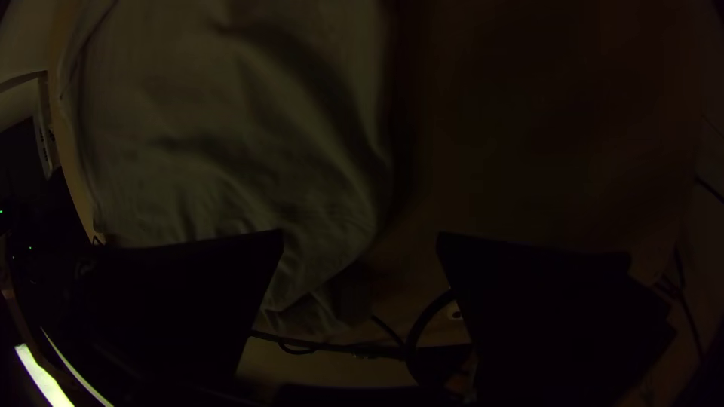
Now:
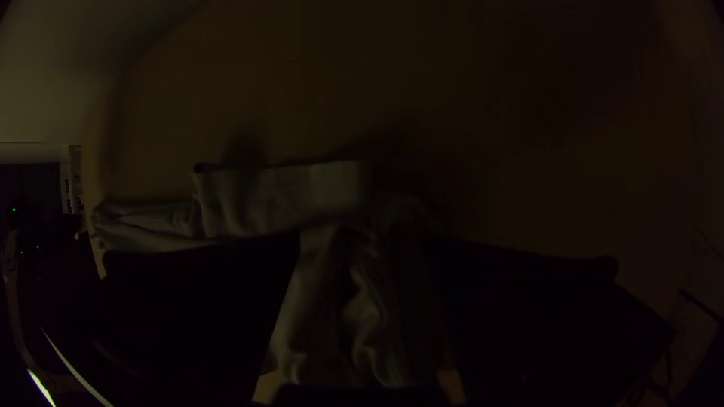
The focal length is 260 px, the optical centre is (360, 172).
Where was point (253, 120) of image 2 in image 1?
out of view
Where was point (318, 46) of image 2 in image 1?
out of view
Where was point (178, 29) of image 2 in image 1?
out of view
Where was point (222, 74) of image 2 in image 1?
out of view
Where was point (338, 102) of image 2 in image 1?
out of view
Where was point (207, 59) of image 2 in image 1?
out of view
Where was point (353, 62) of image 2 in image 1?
out of view
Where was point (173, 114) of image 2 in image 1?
out of view
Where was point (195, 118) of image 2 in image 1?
out of view
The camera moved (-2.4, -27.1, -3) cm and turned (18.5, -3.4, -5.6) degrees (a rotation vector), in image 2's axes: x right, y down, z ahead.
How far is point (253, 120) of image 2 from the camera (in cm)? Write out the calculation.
Match in image 1: out of view, so can't triangulate
Depth by eye ≈ 20.1 cm
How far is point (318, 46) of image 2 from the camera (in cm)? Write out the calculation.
Match in image 1: out of view, so can't triangulate
Depth by eye ≈ 18.3 cm
